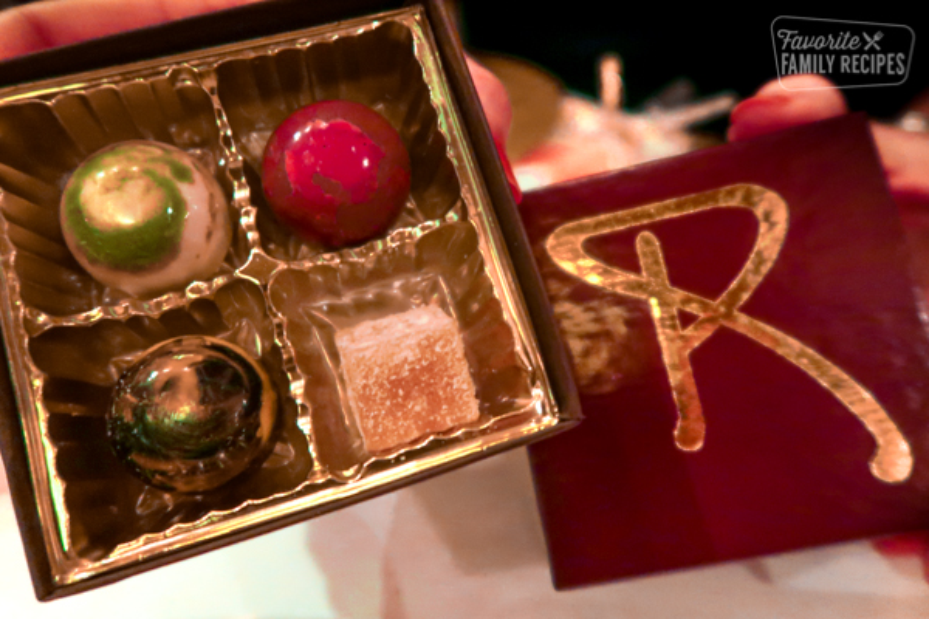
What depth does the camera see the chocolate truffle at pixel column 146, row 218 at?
about 4.1 in
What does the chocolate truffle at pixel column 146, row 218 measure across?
about 1.1 in
